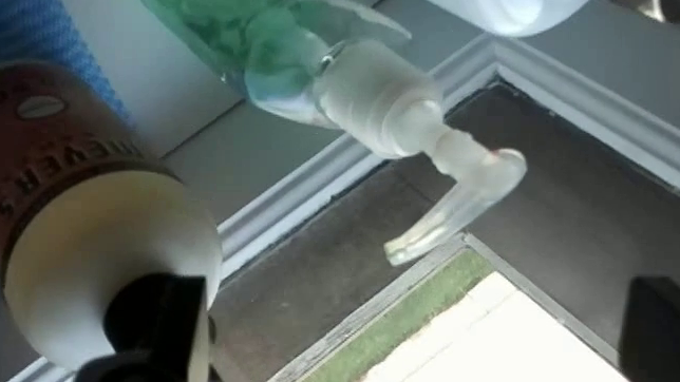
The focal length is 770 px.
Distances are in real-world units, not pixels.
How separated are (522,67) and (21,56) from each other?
0.674 feet

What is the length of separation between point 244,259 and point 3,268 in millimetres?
137

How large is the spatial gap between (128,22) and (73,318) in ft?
0.467

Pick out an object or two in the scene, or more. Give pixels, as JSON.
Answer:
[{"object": "clear bottle", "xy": [283, 55]}]

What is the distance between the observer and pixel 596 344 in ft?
1.231

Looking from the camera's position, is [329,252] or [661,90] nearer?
[661,90]

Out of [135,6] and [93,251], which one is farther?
[135,6]

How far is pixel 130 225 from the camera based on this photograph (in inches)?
8.46

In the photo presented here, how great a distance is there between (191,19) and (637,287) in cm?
16.8

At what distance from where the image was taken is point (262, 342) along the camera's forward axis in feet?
1.319

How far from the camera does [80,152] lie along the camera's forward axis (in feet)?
0.747

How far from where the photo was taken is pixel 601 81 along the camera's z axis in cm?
31.1

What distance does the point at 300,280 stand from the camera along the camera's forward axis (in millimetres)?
400

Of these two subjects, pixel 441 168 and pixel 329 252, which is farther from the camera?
pixel 329 252

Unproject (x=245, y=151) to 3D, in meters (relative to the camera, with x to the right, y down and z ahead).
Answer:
(-0.043, -0.018, 0.350)

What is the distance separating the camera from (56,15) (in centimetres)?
29.1

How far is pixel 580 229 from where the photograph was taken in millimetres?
402

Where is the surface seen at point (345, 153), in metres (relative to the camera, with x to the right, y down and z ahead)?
(0.002, -0.017, 0.349)
